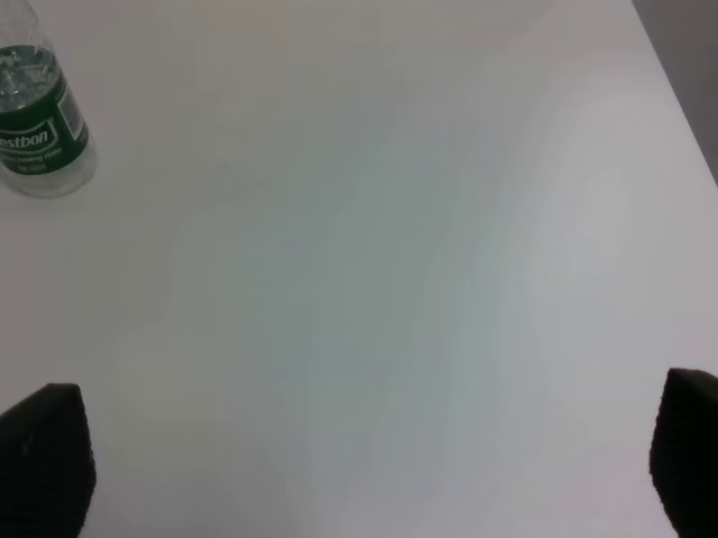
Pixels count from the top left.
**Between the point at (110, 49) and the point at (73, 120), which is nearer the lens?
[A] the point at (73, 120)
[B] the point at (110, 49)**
A

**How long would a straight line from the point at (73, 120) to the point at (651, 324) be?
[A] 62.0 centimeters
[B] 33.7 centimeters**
B

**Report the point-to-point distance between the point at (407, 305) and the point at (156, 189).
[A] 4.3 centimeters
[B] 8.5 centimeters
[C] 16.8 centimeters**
C

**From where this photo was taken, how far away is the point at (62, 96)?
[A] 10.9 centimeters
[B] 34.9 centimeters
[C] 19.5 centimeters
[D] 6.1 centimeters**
B

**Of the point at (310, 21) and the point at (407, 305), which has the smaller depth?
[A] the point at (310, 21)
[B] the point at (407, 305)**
B

